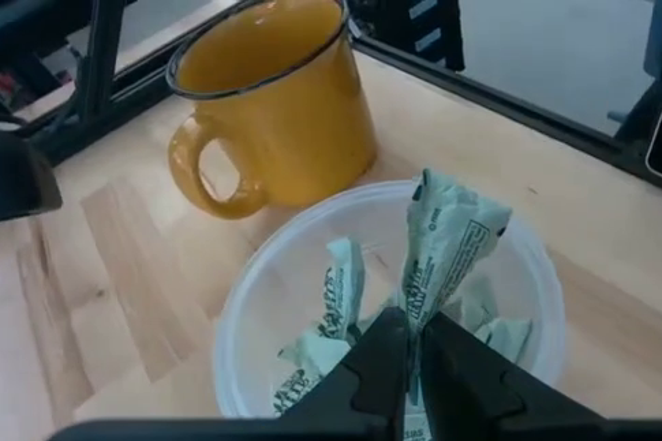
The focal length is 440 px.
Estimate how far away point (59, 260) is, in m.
0.327
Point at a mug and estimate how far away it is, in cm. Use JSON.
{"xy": [273, 33], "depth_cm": 28.5}
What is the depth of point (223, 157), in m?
0.353
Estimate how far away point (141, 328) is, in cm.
26.7
